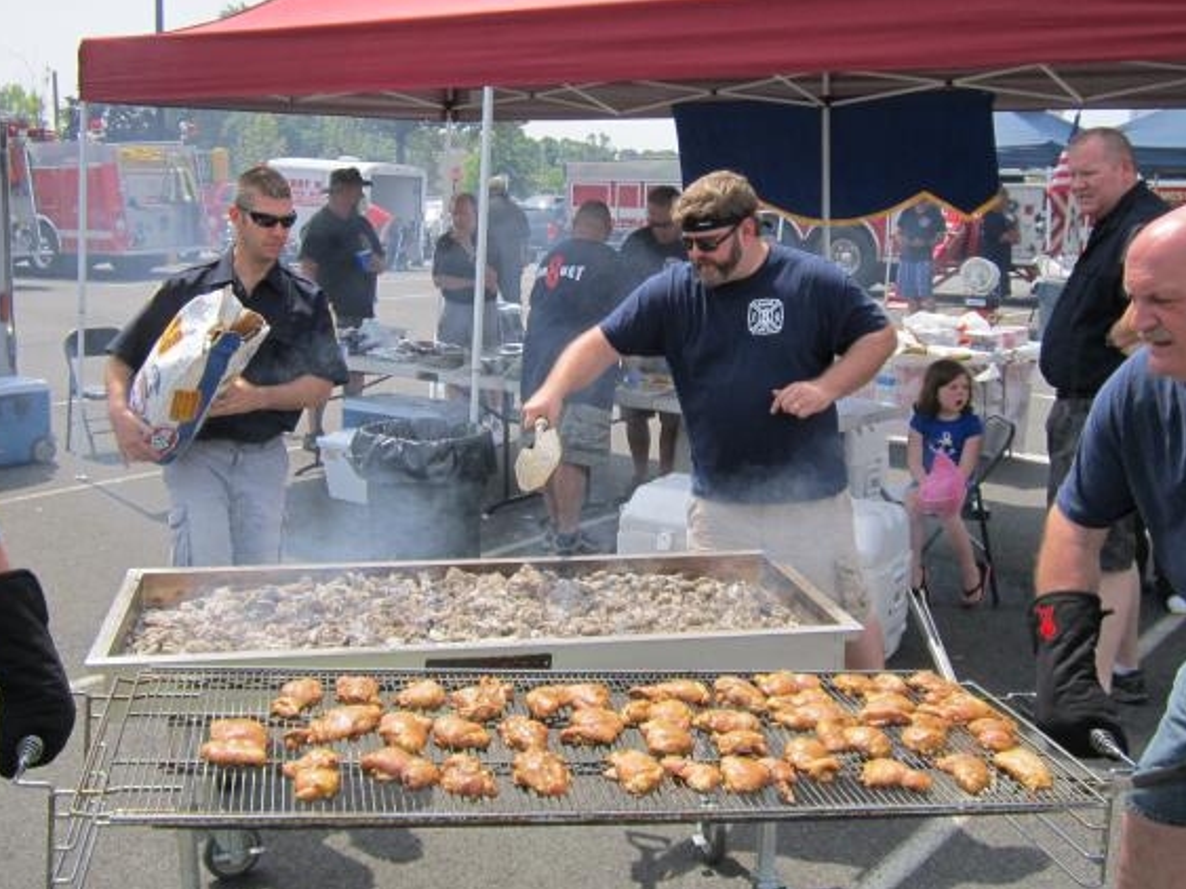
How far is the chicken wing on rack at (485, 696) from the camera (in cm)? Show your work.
Edge pixels: (449, 699), (512, 699)
Physical size: about 16.3 cm
Size in pixels = 512 - 449 = 63 px
Focal length: about 1240 px
Depth = focal length * physical size / size in pixels = 1240 * 16.3 / 63 = 320.8 cm
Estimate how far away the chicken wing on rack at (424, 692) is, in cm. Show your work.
Edge pixels: (397, 693), (447, 698)
Physical size: about 12.9 cm
Size in pixels = sqrt((447 - 397)^2 + (698 - 693)^2) = 50 px
Depth = focal length * physical size / size in pixels = 1240 * 12.9 / 50 = 319.9 cm
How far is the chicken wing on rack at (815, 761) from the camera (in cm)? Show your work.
Edge pixels: (787, 742), (834, 778)
Physical size: about 14.0 cm
Size in pixels = sqrt((834 - 787)^2 + (778 - 742)^2) = 59 px
Depth = focal length * physical size / size in pixels = 1240 * 14.0 / 59 = 294.2 cm
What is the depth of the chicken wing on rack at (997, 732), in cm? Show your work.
Edge pixels: (968, 733), (1018, 733)
Physical size: about 12.5 cm
Size in pixels = 1018 - 968 = 50 px
Depth = focal length * physical size / size in pixels = 1240 * 12.5 / 50 = 310.0 cm
